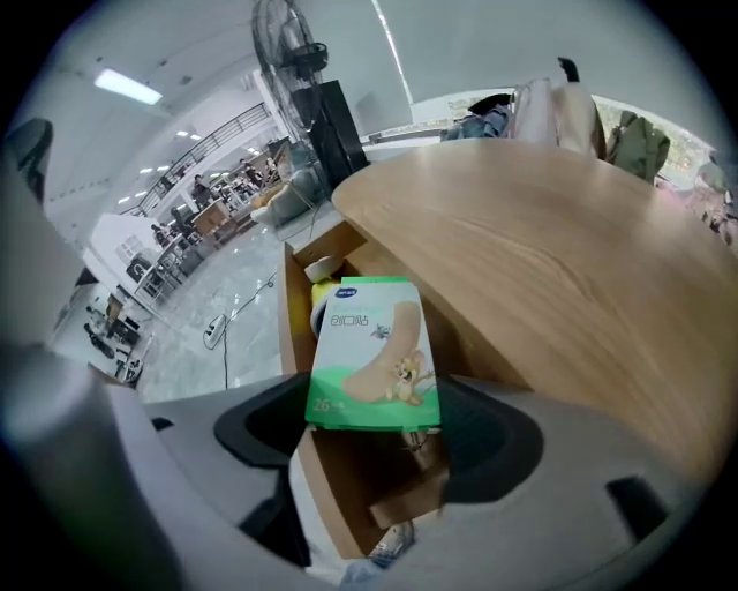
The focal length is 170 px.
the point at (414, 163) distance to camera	27.1 cm
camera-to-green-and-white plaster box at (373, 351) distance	9.5 cm
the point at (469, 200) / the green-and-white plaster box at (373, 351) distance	14.9 cm
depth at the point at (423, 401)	7.4 cm
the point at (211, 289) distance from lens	149.5 cm
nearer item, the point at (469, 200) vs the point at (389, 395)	the point at (389, 395)
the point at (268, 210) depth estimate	162.6 cm
